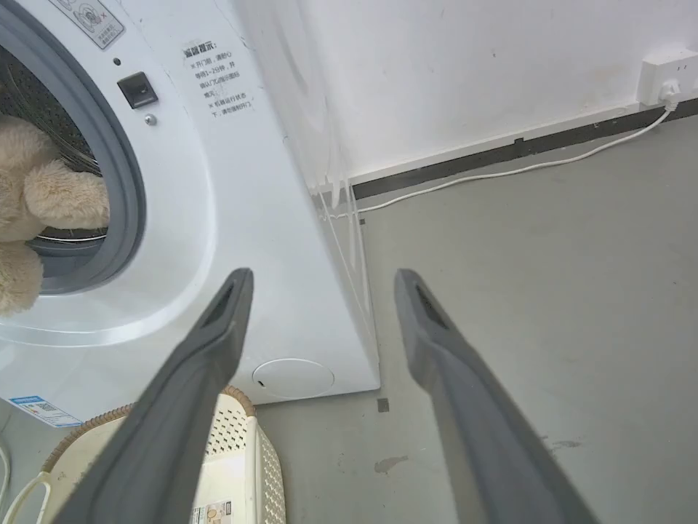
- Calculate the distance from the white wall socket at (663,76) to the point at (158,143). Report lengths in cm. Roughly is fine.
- 96cm.
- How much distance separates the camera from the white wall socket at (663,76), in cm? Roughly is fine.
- 75cm.
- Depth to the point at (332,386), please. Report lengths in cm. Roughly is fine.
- 51cm.
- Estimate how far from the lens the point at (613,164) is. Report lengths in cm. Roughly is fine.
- 78cm.
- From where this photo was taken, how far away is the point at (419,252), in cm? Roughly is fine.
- 74cm.
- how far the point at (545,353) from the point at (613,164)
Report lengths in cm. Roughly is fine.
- 50cm.
